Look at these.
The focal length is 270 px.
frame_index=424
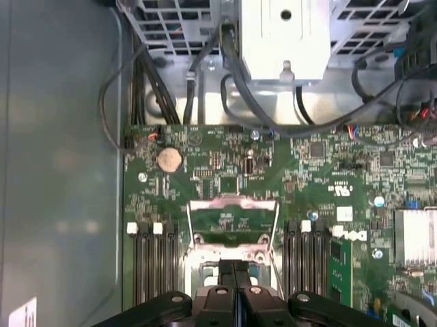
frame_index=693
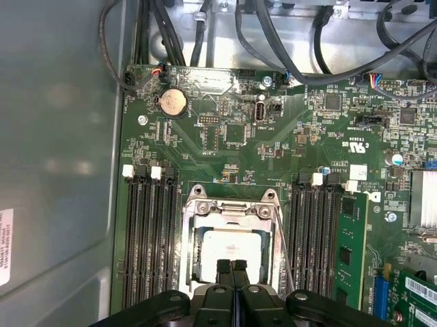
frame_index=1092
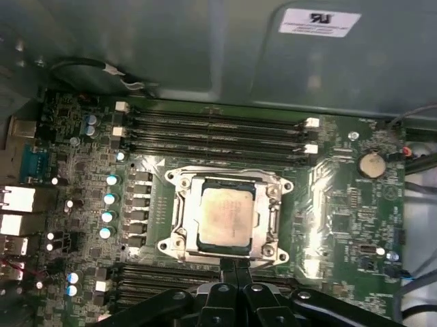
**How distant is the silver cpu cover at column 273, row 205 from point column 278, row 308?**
The vector from point column 278, row 308 to the silver cpu cover at column 273, row 205 has a length of 12.2cm.

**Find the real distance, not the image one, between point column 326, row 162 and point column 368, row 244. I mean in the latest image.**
The direct distance between point column 326, row 162 and point column 368, row 244 works out to 7.3cm.

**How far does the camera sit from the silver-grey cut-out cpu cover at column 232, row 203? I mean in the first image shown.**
The distance from the camera to the silver-grey cut-out cpu cover at column 232, row 203 is 21.9cm.

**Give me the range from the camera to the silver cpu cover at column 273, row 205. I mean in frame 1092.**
From where the picture was taken, the silver cpu cover at column 273, row 205 is about 21.1cm away.

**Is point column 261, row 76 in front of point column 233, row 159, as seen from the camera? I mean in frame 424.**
yep

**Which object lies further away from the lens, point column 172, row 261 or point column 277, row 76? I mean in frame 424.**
Of the two, point column 172, row 261 and point column 277, row 76, the farther is point column 172, row 261.

